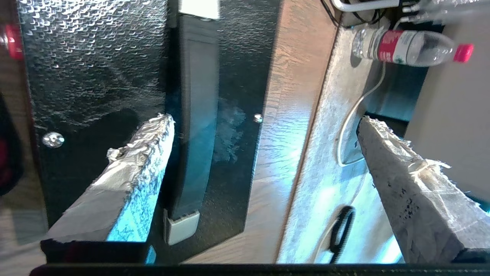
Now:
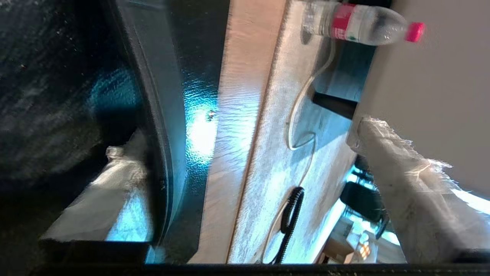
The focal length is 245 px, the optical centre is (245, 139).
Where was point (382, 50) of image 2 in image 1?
[434, 71]
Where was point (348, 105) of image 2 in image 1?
[401, 125]
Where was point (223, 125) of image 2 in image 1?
[277, 135]
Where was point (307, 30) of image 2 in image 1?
[357, 55]
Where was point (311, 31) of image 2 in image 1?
[360, 55]
